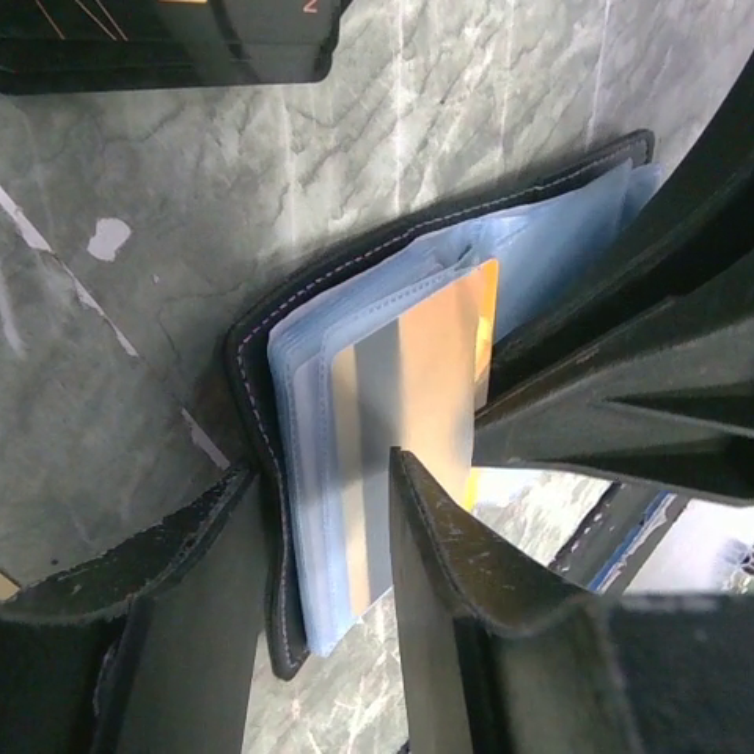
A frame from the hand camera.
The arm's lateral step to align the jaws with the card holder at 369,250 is 0.3 inches to the right.
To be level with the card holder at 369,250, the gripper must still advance 1.3 inches.
